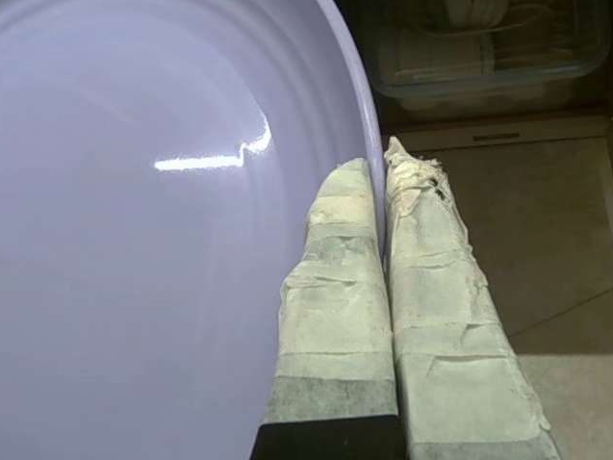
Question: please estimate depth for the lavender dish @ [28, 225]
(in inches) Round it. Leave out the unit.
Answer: 7

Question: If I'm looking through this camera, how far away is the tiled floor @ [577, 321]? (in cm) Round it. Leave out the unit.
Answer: 99

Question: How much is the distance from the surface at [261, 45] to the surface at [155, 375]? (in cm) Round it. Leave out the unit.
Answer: 9

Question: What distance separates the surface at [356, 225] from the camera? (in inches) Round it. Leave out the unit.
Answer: 4

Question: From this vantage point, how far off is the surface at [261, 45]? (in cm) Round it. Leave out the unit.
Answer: 16

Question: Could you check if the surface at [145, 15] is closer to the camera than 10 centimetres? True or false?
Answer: false

